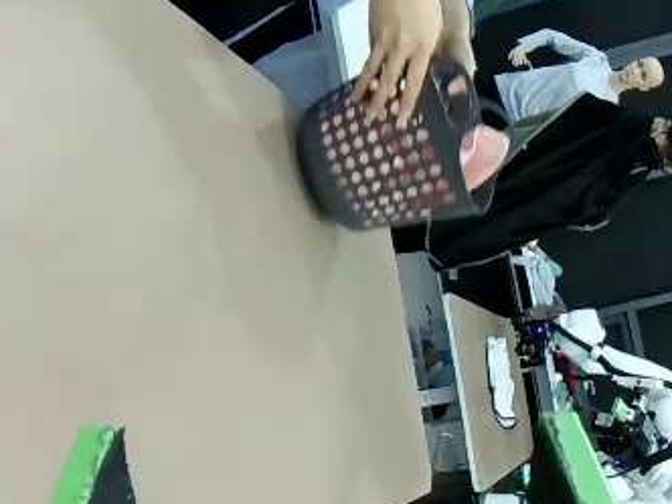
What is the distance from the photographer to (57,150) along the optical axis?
1.764ft

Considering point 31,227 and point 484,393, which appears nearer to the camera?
point 31,227

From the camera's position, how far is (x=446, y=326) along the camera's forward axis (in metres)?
2.181

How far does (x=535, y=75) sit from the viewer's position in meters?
3.305

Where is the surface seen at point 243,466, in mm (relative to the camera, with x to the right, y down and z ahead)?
(-89, 209, 691)

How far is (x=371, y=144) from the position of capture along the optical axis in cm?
92.5

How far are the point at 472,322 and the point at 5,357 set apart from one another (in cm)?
211.5

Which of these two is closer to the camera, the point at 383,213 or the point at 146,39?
the point at 146,39

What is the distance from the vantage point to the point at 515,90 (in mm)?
3328

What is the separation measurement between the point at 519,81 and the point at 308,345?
2.753 metres

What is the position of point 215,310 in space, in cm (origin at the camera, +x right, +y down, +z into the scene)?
(-11.7, 5.8, 70.8)

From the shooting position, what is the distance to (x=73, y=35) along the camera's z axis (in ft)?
1.908

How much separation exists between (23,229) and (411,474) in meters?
0.826

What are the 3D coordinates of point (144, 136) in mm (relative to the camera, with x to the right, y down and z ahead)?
(-177, -106, 657)

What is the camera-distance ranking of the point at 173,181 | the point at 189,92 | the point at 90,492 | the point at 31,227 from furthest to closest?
the point at 189,92, the point at 173,181, the point at 31,227, the point at 90,492

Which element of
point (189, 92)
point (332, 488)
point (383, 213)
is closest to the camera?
point (189, 92)

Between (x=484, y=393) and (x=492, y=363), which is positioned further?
(x=492, y=363)

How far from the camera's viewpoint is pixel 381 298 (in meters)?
1.192

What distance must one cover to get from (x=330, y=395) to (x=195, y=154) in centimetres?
36.3

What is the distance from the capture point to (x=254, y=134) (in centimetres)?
88.4

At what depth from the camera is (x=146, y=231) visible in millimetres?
629

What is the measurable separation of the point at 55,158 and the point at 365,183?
1.608 ft

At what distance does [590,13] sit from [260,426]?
5525 millimetres
